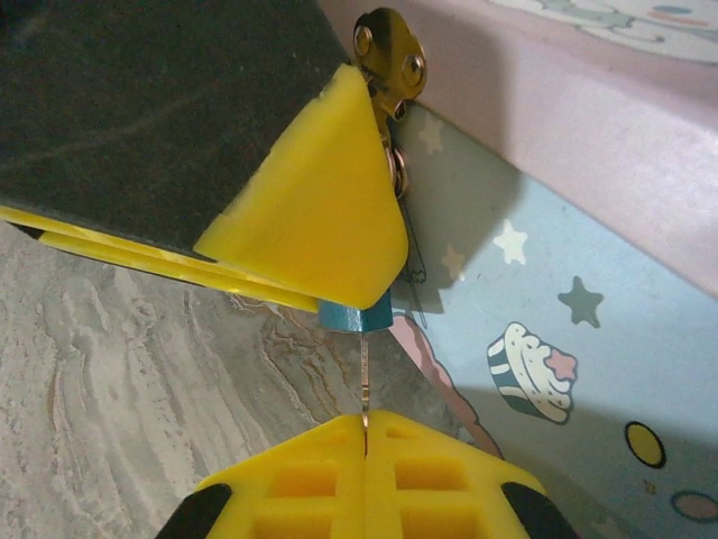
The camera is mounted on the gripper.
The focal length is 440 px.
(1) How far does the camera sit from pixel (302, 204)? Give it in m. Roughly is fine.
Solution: 0.06 m
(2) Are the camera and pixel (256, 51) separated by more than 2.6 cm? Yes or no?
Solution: yes
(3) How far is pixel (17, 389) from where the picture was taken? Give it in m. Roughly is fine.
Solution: 0.16 m
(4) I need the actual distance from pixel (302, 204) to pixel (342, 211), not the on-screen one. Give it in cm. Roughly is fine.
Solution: 1 cm
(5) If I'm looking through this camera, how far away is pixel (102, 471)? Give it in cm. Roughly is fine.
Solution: 14 cm
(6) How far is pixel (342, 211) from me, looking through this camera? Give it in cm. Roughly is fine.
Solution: 7 cm
